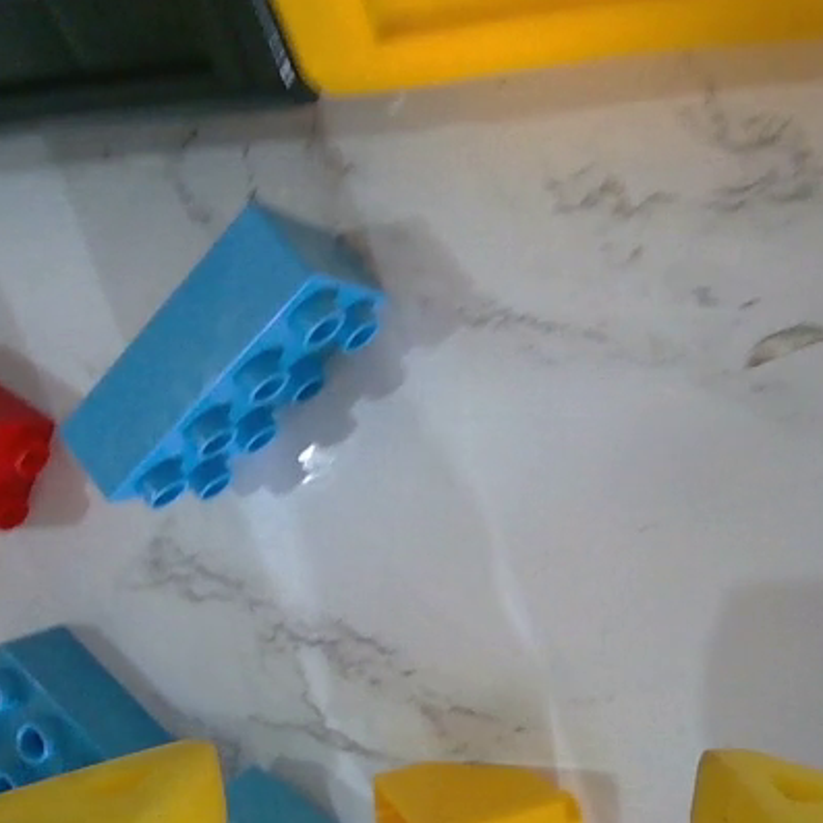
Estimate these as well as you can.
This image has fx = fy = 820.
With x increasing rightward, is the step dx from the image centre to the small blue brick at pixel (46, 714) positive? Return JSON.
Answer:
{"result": "no"}
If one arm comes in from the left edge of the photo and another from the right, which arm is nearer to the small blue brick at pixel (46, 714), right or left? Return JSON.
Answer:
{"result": "left"}
